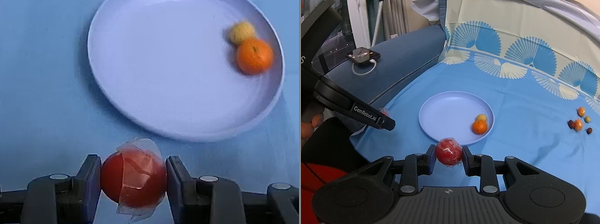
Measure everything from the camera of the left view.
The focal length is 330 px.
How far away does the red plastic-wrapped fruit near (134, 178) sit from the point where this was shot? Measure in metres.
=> I'd say 0.129 metres.
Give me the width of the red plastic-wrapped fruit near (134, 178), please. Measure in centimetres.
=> Looks like 2.7 centimetres.
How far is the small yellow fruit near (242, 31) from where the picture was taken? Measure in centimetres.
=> Roughly 33.6 centimetres from the viewpoint.
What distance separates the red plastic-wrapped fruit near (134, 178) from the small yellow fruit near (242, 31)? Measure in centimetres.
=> Estimated: 25.3 centimetres.
